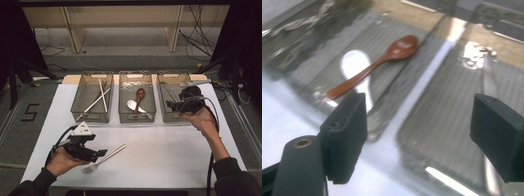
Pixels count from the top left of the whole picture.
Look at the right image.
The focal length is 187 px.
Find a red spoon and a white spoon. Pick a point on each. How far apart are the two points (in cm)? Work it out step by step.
Red spoon: at (402, 48), depth ≈ 30.9 cm
White spoon: at (357, 68), depth ≈ 29.1 cm
Offset across the image ≈ 7.8 cm
Depth offset = 30.9 - 29.1 = 1.8 cm
Total distance = sqrt(offset across the image^2 + depth offset^2) = sqrt(7.8^2 + 1.8^2) = 8.0 cm
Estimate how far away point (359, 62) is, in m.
0.294
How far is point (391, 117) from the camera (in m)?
0.257
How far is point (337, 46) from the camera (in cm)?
33.7
